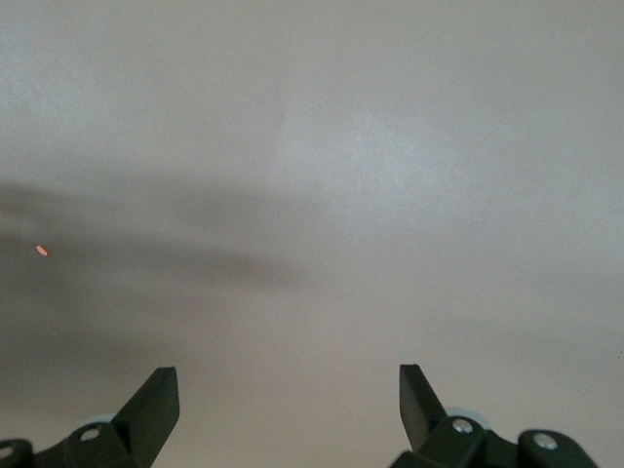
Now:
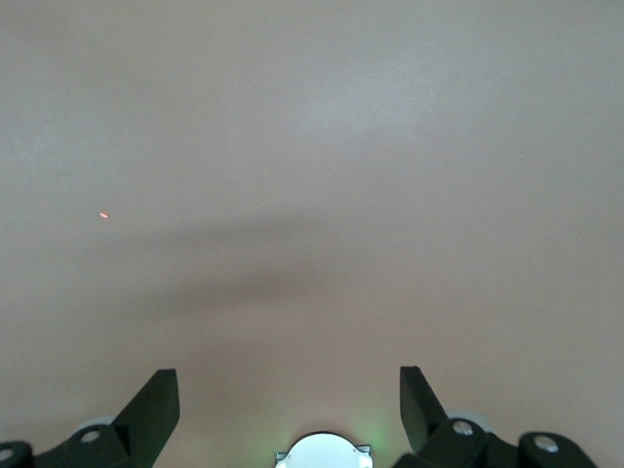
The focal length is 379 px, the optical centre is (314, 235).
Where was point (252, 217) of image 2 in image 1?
[245, 327]
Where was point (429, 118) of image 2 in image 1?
[521, 281]
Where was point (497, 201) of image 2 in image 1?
[564, 407]
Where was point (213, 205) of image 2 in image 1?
[198, 293]
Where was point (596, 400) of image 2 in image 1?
out of view
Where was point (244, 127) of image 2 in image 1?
[281, 207]
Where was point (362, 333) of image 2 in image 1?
out of view
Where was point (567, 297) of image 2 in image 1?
out of view
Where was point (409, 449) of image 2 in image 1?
on the gripper
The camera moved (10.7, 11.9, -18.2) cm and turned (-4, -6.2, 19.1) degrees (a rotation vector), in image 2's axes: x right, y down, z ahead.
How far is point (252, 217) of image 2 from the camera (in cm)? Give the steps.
Match in image 1: (245, 327)
Lens distortion: small
Corrected for the turn = (245, 327) rotated by (4, 6.2, -19.1) degrees = (315, 309)
Parallax in y = 309 - 217 = 92 px
Pixels from centre = 309 - 235 = 74 px
Depth = (focal length * move down - pixels from centre * move ahead) / parallax = (379 * 11.9 - 74 * (-18.2)) / 92 = (4510.1 - (-1346.8)) / 92 = 5856.9 / 92 = 63.7 cm
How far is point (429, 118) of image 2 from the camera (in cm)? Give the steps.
Match in image 1: (521, 281)
Lens distortion: small
Corrected for the turn = (521, 281) rotated by (4, 6.2, -19.1) degrees = (577, 175)
Parallax in x = 577 - 429 = 148 px
Pixels from centre = 577 - 314 = 263 px
Depth = (focal length * move right - pixels from centre * move ahead) / parallax = (379 * 10.7 - 263 * (-18.2)) / 148 = (4055.3 - (-4786.6)) / 148 = 8841.9 / 148 = 59.7 cm
